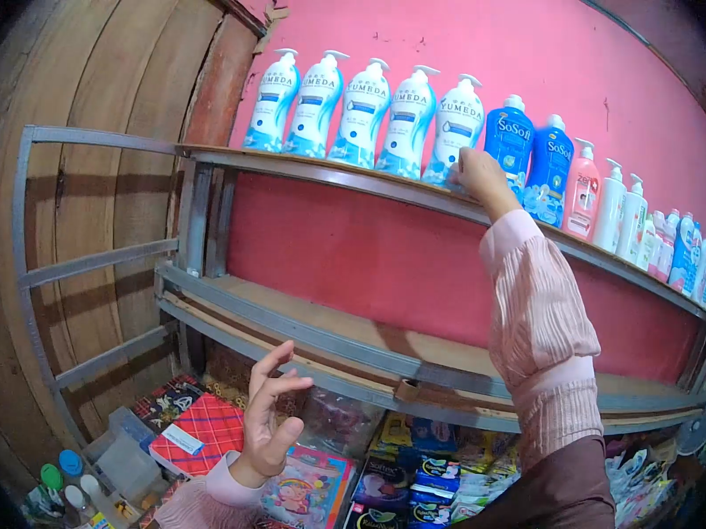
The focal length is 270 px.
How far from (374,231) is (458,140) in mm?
325

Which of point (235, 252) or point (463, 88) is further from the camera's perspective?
point (235, 252)

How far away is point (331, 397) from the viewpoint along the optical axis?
741 millimetres

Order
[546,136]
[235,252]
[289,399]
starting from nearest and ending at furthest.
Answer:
[546,136]
[289,399]
[235,252]

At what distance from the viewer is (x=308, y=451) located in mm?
639

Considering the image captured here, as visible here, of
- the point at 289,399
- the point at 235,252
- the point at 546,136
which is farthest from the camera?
the point at 235,252

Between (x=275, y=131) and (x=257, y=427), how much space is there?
0.50 metres

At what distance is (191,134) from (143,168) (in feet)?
0.64

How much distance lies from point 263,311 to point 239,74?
2.633 ft

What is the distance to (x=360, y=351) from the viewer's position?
16.68 inches

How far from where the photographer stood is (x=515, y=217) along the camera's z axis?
268mm

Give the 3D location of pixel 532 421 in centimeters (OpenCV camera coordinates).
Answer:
(16.1, 14.1, 17.2)

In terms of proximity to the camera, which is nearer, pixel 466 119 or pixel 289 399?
pixel 466 119

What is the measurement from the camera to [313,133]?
46.1 cm

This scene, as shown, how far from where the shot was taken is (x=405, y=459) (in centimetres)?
61.2

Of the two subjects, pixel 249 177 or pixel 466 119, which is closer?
pixel 466 119

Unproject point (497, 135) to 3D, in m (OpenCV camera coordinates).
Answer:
(0.259, -0.231, 0.394)

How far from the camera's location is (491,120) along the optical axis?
39.2 centimetres

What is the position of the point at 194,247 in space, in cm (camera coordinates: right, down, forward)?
(-45.2, -4.8, 67.8)

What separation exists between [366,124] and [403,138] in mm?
75

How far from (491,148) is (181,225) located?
2.418 feet

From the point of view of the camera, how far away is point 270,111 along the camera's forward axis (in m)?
0.46

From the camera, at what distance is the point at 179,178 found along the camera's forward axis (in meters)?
0.62
